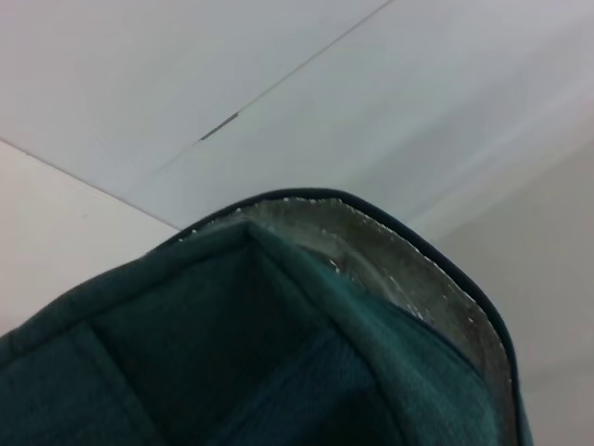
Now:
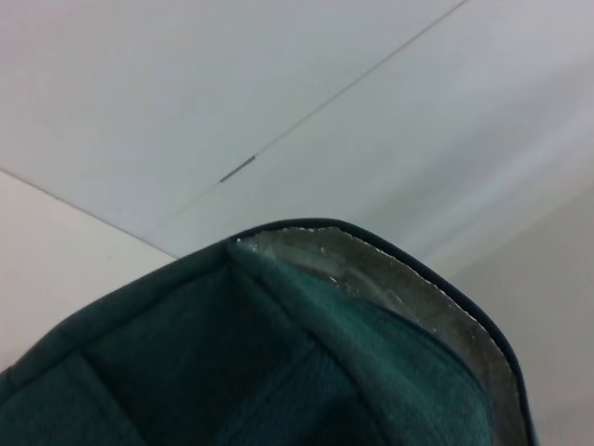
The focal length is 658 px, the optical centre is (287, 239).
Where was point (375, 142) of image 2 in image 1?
[363, 100]
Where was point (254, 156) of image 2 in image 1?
[236, 113]
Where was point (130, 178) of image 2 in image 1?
[106, 135]
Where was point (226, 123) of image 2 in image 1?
[206, 77]
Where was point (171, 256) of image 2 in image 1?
[154, 218]
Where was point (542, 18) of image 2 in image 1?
out of view
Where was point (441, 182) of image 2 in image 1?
[430, 143]
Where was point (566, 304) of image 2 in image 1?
[552, 266]
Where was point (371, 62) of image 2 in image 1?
[359, 13]
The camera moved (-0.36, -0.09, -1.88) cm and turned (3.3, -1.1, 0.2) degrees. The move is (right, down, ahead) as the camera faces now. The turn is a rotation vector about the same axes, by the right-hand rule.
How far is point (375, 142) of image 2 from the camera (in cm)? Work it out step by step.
In image 1: (363, 100)
Lens distortion: small
Without the rotation = (363, 100) rotated by (-3.3, 1.1, -0.2) degrees = (375, 139)
Parallax in y = 139 − 142 = -3 px, too small to triangulate
Estimated depth ≈ 78.0 cm
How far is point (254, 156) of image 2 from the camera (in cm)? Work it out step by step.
In image 1: (236, 113)
Lens distortion: small
Without the rotation = (236, 113) rotated by (-3.3, 1.1, -0.2) degrees = (249, 152)
Parallax in x = 249 − 254 = -5 px, too small to triangulate
Estimated depth ≈ 66.0 cm
